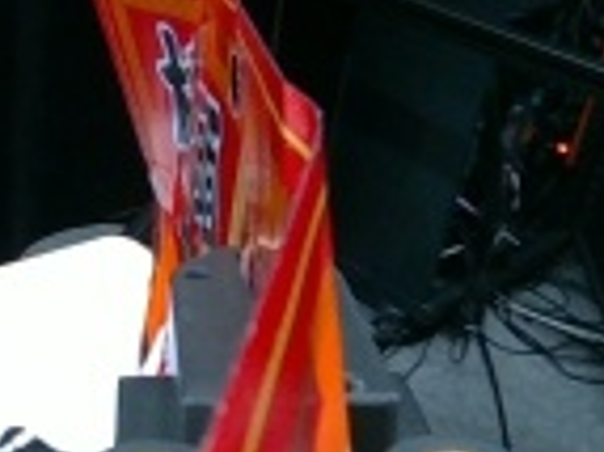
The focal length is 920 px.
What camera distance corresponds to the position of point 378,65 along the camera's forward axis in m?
1.74

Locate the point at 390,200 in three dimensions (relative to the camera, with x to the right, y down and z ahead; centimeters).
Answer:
(16.3, -4.8, 182.6)

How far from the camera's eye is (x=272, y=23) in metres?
1.61

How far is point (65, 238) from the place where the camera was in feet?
5.72

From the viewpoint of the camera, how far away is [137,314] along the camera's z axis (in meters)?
0.70

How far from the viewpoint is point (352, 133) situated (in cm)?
180.5

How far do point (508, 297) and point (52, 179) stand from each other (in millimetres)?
1072

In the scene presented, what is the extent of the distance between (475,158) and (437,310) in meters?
0.31

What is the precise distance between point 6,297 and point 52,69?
979mm

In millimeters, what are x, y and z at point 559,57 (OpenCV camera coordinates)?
(314, -210, 1209)

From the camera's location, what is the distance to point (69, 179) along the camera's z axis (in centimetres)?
170.6

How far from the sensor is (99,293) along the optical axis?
70.9 cm

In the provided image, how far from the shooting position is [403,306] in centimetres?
190.0

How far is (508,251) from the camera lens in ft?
6.95

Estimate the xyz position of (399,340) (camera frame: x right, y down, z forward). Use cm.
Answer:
(18.9, 23.2, 190.1)
